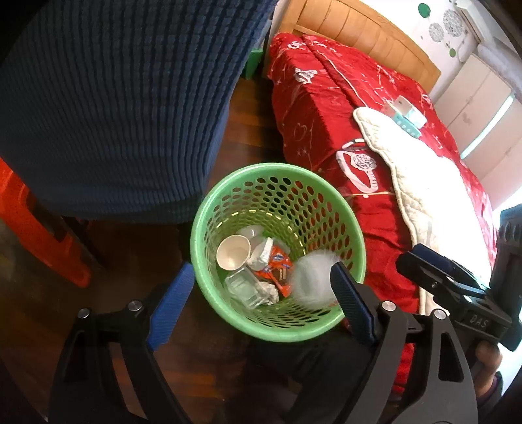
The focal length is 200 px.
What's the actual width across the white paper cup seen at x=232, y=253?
0.065 meters

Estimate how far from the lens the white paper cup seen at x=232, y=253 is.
0.402 meters

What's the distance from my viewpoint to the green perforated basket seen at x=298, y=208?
0.412 meters

